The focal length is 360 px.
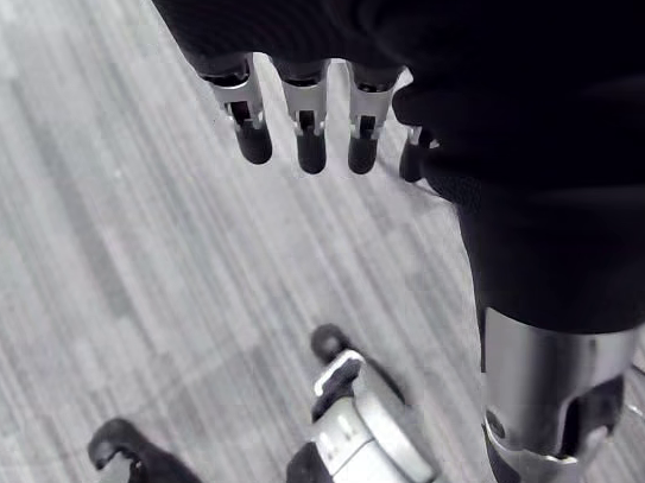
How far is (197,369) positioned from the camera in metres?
0.578

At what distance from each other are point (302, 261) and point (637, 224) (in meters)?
0.552

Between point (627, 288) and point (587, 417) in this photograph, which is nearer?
point (627, 288)

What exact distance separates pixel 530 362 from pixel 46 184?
0.717 m

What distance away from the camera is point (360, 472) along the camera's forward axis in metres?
0.242

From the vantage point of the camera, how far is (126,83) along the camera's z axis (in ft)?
2.052

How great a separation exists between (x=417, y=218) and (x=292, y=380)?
355mm

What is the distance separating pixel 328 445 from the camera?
254mm

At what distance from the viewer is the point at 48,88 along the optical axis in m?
0.612

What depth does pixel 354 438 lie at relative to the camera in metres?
0.251

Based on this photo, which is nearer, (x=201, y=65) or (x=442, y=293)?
(x=201, y=65)

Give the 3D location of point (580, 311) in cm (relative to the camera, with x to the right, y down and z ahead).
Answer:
(6.5, 1.8, 8.5)

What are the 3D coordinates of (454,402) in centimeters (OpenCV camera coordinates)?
(22.8, 27.9, 59.7)

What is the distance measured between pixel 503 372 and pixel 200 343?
556 mm

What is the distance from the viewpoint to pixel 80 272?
1.902ft

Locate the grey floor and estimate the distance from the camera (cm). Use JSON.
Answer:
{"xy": [92, 246], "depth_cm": 58.7}

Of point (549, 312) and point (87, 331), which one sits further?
point (87, 331)

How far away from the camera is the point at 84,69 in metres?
0.622
